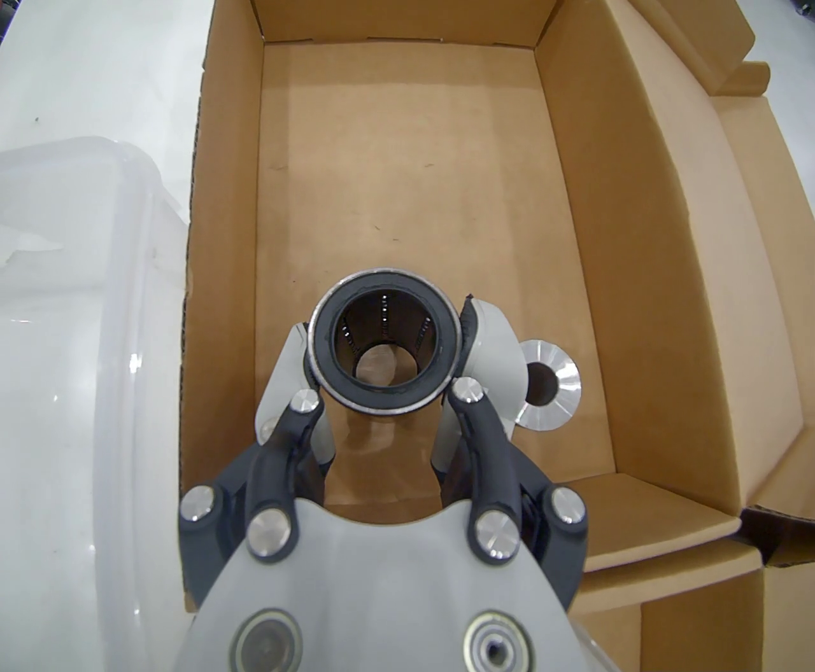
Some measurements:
(1) Before I do anything, I need to know how wide the black cylindrical linear bearing is. I need it in cm. Roughly is fine.
Solution: Just about 5 centimeters.
(2) how far apart the black cylindrical linear bearing at (331, 377) and the silver flanged bushing at (562, 382)
I need it in cm. Roughly is fine.
Solution: Best guess: 10 centimeters.
(3) Between the silver flanged bushing and the black cylindrical linear bearing, which is at greater depth?
Solution: The silver flanged bushing is further away.
